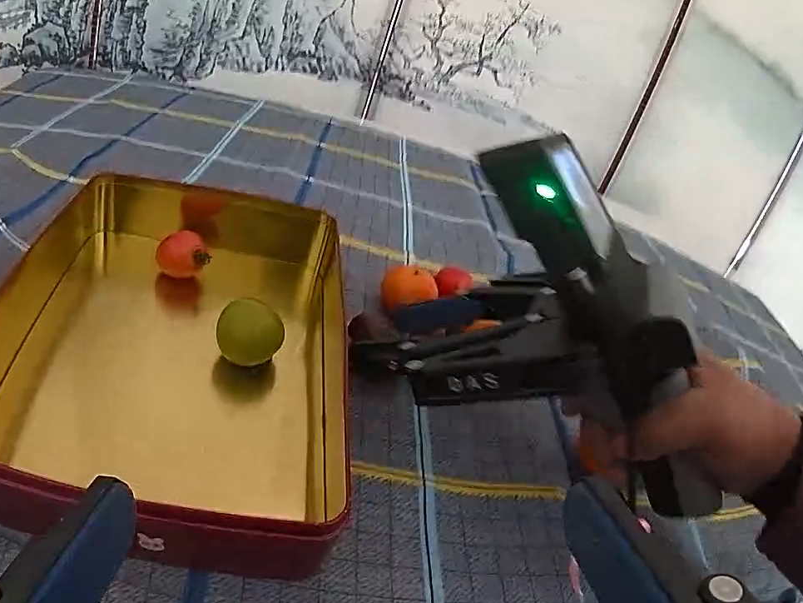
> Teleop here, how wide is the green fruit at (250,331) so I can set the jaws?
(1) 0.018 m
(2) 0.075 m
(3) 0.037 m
3
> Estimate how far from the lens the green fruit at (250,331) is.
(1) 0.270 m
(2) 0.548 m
1
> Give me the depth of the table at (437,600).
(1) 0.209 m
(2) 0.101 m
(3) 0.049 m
1
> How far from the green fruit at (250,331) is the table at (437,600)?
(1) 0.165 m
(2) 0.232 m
1
